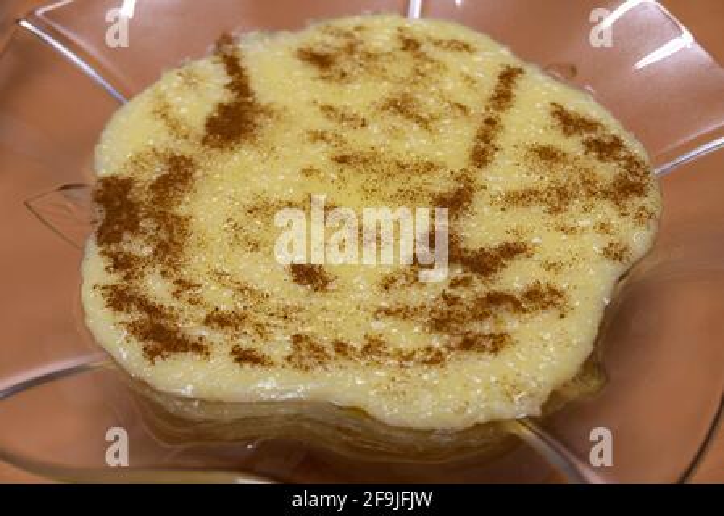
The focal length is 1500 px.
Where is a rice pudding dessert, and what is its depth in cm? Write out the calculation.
Pixel: (363, 155)
Opposite edges: (97, 228), (658, 213)
Size in the image = √((658 - 97)² + (228 - 213)²) = 561 px
Actual size ≈ 13.5 cm
Distance from the camera = focal length × actual size / size in the image = 1500 × 13.5 / 561 = 36.1 cm
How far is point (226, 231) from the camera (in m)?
0.359
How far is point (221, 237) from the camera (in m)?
0.358
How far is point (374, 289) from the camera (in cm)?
34.6
